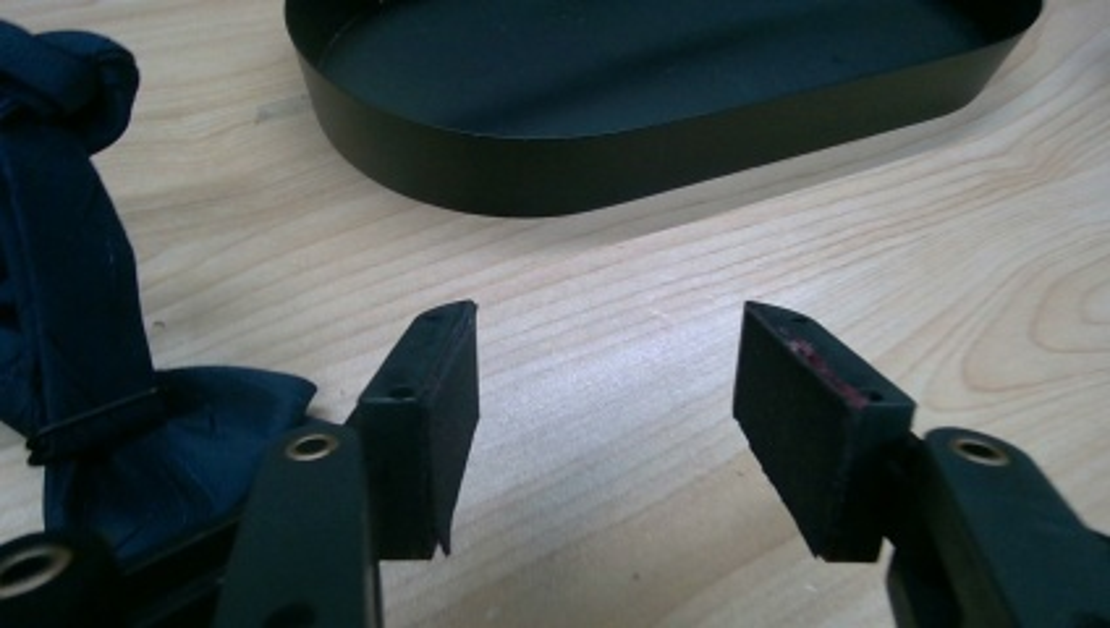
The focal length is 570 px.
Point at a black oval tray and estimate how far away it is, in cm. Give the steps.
Pixel: (519, 108)
Edge pixels: (315, 108), (956, 108)
Apparent size = 956 - 315 = 641 px
Physical size ~ 23.5 cm
Depth = focal length * physical size / apparent size = 570 * 23.5 / 641 = 20.9 cm
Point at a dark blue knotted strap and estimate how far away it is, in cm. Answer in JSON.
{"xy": [147, 438], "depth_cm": 11.5}
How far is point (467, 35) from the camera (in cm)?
22.9
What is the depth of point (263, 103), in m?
0.20
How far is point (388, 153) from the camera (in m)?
0.17
